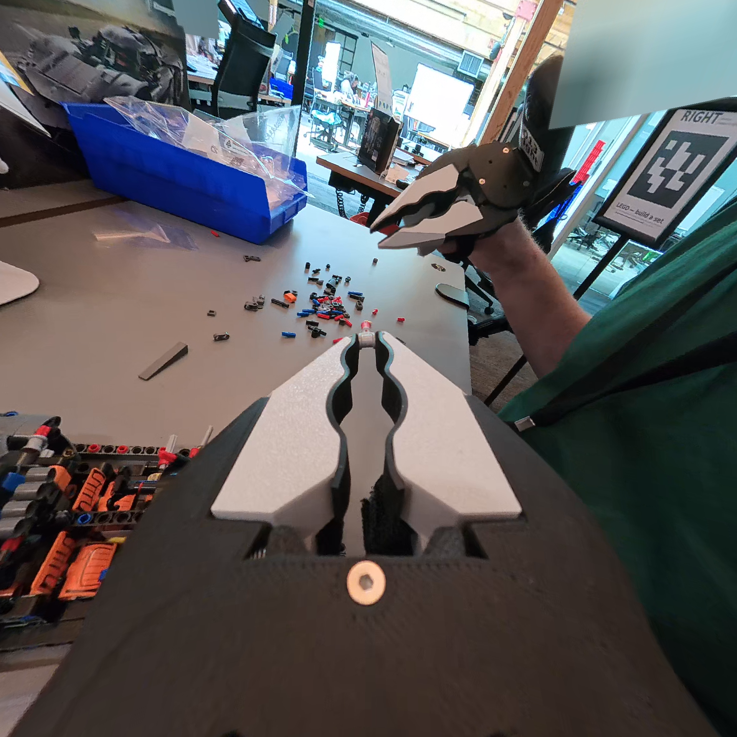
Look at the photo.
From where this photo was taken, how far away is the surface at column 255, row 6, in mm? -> About 4811 millimeters.
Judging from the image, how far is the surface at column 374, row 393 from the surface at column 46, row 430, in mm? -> About 248 millimeters.
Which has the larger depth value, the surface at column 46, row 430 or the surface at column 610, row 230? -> The surface at column 610, row 230.
